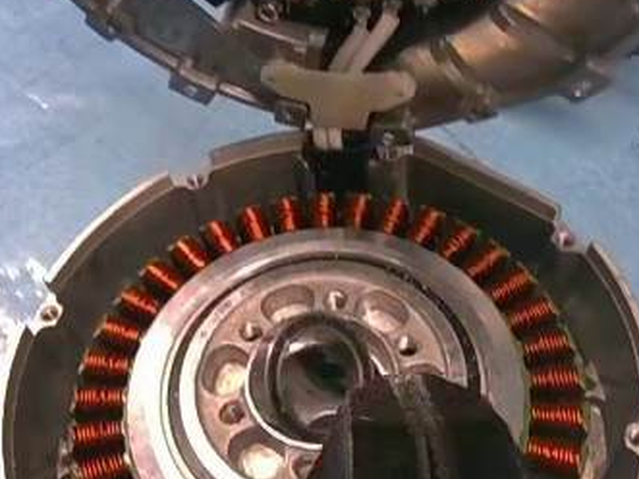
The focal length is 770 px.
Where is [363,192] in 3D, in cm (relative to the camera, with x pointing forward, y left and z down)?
(14.3, -0.8, -0.8)

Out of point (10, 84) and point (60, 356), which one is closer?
point (60, 356)

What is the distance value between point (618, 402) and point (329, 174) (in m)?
0.064

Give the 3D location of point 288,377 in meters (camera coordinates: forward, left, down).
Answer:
(0.122, 0.005, 0.022)

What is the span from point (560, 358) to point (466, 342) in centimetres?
1.5

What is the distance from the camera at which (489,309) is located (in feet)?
0.408

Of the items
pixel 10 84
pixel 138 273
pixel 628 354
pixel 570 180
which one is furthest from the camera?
pixel 10 84

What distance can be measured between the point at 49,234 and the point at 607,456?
0.127 meters

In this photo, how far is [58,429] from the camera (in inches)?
4.69

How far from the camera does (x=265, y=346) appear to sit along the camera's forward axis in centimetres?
12.3

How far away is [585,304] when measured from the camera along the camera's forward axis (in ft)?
0.409

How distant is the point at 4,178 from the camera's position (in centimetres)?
18.7

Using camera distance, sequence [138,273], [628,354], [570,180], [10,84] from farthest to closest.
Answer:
1. [10,84]
2. [570,180]
3. [138,273]
4. [628,354]

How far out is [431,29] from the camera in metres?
0.118

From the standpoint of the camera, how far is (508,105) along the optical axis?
0.415 ft

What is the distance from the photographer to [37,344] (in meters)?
0.122

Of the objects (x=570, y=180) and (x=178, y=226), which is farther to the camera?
(x=570, y=180)

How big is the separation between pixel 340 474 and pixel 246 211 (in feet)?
0.248

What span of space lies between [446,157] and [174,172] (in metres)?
0.048

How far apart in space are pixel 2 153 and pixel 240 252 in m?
0.089

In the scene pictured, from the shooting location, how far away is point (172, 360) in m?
0.123

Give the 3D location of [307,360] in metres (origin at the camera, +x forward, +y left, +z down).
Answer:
(0.124, 0.002, 0.020)
